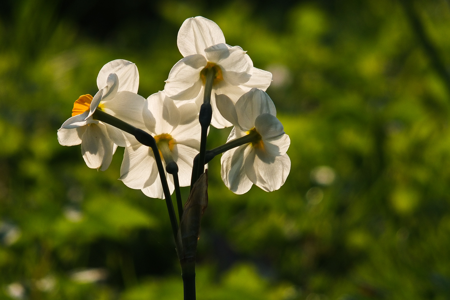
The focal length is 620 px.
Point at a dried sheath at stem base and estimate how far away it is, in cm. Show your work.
Pixel: (192, 218)
Edge pixels: (182, 258), (207, 169)
Size in the image = √((207 - 182)² + (258 - 169)²) = 92 px
Physical size ≈ 3.6 cm
Distance from the camera = focal length × physical size / size in the image = 620 × 3.6 / 92 = 24.3 cm
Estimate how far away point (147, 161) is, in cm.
27.2
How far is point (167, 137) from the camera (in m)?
0.27
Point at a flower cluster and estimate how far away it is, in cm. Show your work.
Pixel: (182, 117)
Edge pixels: (61, 126), (275, 115)
Size in the image = √((275 - 61)² + (126 - 115)²) = 214 px
Physical size ≈ 9.2 cm
Distance from the camera = focal length × physical size / size in the image = 620 × 9.2 / 214 = 26.7 cm
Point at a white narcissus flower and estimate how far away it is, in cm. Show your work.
Pixel: (216, 59)
Edge pixels: (177, 39), (243, 93)
Size in the image = √((243 - 177)² + (93 - 39)²) = 85 px
Physical size ≈ 3.7 cm
Distance from the camera = focal length × physical size / size in the image = 620 × 3.7 / 85 = 27.0 cm
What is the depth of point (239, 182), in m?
0.28
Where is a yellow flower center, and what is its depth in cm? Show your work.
Pixel: (83, 105)
Edge pixels: (72, 109), (102, 104)
Size in the image = √((102 - 72)² + (109 - 104)²) = 30 px
Physical size ≈ 1.4 cm
Distance from the camera = focal length × physical size / size in the image = 620 × 1.4 / 30 = 28.9 cm
